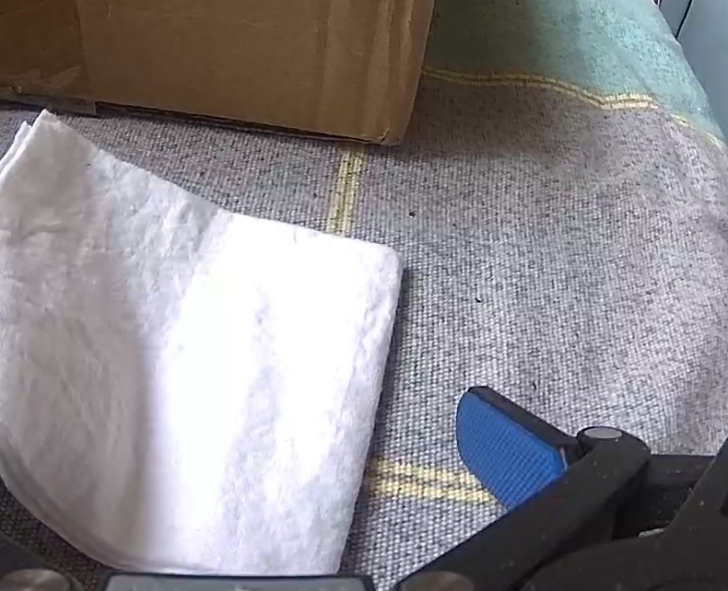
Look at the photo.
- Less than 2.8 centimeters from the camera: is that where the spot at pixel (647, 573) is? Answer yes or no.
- No.
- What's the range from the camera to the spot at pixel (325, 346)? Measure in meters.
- 0.160 meters.
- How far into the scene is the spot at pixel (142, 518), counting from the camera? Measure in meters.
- 0.117 meters.
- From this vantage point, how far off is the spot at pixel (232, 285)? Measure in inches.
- 6.1 inches.
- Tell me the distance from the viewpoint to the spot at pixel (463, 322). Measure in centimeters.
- 17.9 centimeters.
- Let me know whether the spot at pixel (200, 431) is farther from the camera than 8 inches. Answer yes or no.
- No.
